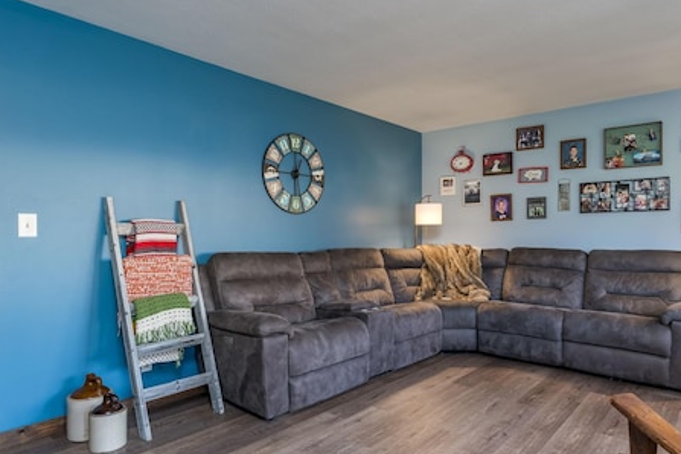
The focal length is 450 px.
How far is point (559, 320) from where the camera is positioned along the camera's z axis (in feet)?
11.6

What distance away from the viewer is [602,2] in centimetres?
235

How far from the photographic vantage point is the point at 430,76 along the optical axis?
358cm

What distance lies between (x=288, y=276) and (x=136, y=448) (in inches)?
63.0

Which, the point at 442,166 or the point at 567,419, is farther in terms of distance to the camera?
the point at 442,166

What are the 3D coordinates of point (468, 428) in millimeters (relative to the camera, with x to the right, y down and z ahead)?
(736, 1154, 2470)

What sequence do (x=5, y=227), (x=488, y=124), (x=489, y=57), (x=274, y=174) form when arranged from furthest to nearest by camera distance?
(x=488, y=124)
(x=274, y=174)
(x=489, y=57)
(x=5, y=227)

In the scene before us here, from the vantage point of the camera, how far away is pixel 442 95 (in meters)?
4.05

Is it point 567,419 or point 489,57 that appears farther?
point 489,57

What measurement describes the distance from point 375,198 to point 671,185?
2.78 metres

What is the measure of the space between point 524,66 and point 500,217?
1.94 metres

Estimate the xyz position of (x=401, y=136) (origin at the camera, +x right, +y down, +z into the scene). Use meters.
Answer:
(0.74, -1.07, 5.29)

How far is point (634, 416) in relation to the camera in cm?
129

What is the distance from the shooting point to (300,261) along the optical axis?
3819 mm

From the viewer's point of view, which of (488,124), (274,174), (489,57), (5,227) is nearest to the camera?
(5,227)

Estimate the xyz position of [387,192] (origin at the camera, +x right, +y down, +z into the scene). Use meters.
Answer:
(0.56, -0.39, 5.08)

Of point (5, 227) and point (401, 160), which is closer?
point (5, 227)

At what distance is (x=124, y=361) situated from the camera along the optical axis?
9.61 ft

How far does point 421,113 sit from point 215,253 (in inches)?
103

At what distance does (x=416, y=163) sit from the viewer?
5527 mm

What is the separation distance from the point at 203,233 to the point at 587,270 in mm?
3354

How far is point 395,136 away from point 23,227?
3.70 metres

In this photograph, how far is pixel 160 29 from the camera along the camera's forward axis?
287 cm
